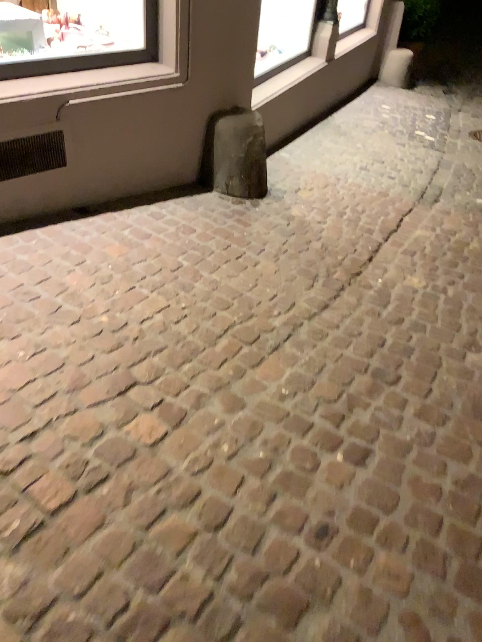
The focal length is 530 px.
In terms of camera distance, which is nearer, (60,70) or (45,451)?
(45,451)

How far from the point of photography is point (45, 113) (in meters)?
2.38

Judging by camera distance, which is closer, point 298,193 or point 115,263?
point 115,263

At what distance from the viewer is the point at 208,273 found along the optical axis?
2.43m

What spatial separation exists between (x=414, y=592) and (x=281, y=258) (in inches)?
66.8

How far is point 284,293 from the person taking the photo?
239 centimetres

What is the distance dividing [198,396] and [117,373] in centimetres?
29

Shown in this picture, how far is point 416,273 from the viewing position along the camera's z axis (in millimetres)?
2719

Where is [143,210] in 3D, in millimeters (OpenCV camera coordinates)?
(-516, -551, 2822)

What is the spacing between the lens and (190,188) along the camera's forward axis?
10.4 feet

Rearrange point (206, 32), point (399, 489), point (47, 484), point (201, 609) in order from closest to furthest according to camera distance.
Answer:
point (201, 609) → point (47, 484) → point (399, 489) → point (206, 32)

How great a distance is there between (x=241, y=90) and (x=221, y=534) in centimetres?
271

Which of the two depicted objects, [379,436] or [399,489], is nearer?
[399,489]

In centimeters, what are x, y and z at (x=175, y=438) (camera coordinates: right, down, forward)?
(-20, 38, 161)

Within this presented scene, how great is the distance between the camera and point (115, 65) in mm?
2695

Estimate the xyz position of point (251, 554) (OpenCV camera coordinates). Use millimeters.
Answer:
(27, 594, 1309)

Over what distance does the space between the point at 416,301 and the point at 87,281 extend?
4.88ft

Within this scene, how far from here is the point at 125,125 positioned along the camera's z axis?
2.69m

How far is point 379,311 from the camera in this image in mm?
2365

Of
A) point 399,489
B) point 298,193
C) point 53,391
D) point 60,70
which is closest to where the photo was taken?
point 399,489

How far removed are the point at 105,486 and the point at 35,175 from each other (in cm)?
163

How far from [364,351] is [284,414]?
52 centimetres

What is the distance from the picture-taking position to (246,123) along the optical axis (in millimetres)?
3070
